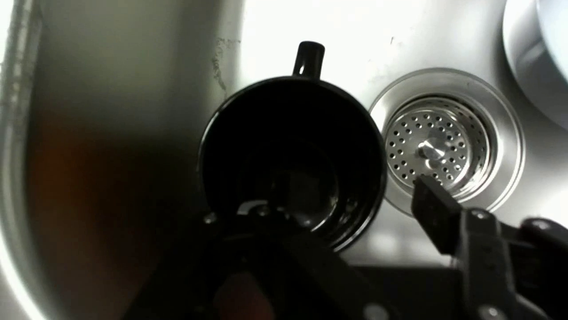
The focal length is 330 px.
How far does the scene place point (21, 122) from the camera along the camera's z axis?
0.120 m

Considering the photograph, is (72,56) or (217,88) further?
(217,88)

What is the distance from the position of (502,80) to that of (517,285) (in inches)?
9.50

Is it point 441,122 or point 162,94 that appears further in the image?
point 441,122

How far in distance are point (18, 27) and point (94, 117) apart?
4.5cm

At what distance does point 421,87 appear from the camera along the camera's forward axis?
269 mm

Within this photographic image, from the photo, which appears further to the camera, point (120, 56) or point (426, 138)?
point (426, 138)

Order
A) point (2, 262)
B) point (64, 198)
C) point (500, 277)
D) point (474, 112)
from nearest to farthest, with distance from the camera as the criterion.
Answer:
point (500, 277)
point (2, 262)
point (64, 198)
point (474, 112)

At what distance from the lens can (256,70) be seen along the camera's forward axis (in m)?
0.281

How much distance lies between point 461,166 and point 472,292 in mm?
214

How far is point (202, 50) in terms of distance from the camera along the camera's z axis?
256 millimetres

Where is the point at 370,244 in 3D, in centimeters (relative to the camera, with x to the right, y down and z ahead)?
(6.8, 6.8, 26.5)

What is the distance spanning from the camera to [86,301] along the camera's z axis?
0.423ft

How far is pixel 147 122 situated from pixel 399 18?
0.720 feet

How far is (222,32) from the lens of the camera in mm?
272

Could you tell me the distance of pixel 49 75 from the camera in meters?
0.129

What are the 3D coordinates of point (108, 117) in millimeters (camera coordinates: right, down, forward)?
(-89, -22, 162)

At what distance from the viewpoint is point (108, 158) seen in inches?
6.31

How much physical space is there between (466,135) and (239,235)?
0.747 feet

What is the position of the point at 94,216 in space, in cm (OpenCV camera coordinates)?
(-8.7, 2.5, 14.7)

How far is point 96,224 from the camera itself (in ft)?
0.484

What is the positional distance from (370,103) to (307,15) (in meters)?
0.094

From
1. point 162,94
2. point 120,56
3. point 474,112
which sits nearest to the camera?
point 120,56
